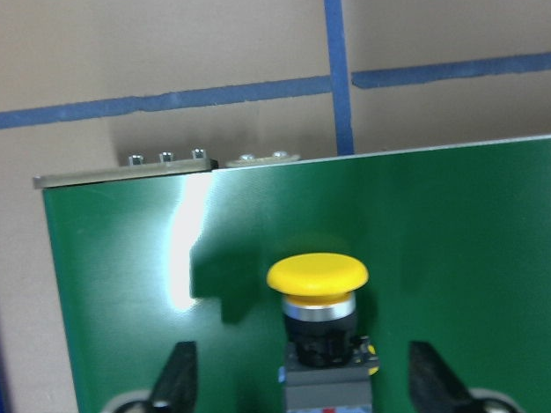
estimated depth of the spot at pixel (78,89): 0.247 m
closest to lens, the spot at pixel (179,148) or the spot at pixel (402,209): The spot at pixel (402,209)
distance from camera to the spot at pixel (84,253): 0.184 m
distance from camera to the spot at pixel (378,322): 0.184 m
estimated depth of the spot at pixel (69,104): 0.247 m
